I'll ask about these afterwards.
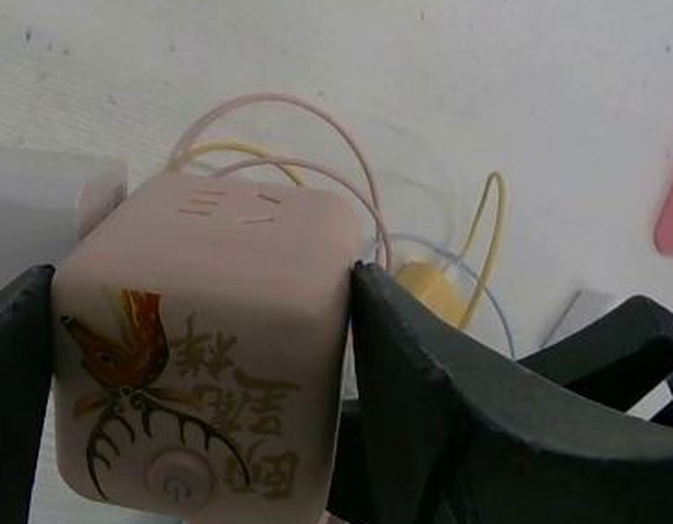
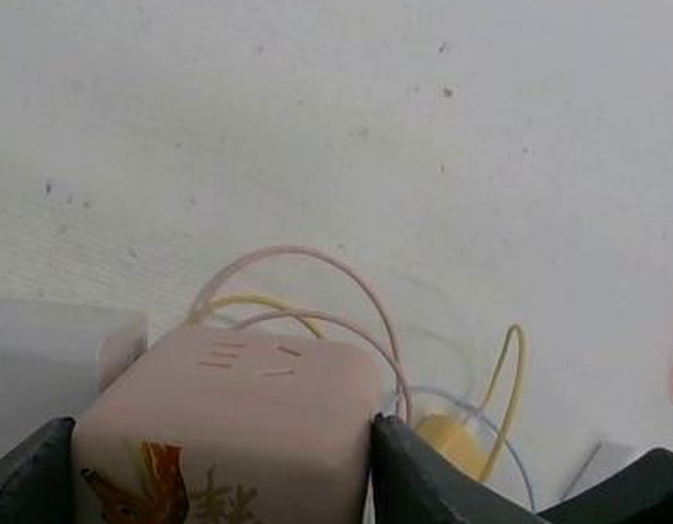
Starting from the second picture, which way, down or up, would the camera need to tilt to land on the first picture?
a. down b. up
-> a. down
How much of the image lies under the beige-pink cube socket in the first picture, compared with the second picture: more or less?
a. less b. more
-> b. more
